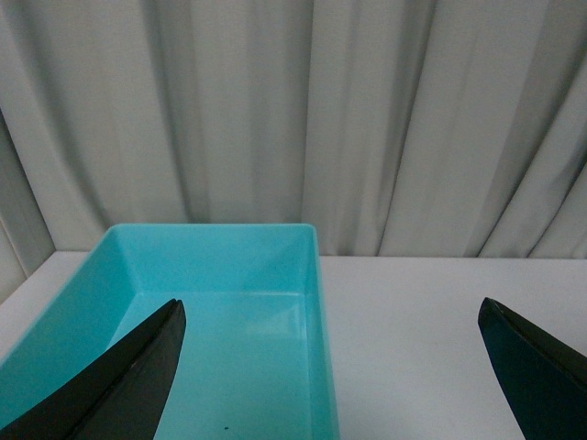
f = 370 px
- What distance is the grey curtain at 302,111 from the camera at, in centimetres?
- About 44.4 centimetres.
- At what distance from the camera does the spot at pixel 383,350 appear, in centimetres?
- About 41.0 centimetres.
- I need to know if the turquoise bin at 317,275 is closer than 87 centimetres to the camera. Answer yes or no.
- Yes.
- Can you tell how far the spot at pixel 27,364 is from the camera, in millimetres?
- About 287 millimetres.
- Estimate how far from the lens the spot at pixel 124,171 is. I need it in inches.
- About 18.7 inches.
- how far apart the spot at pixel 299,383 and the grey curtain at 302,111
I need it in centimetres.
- About 30.7 centimetres.
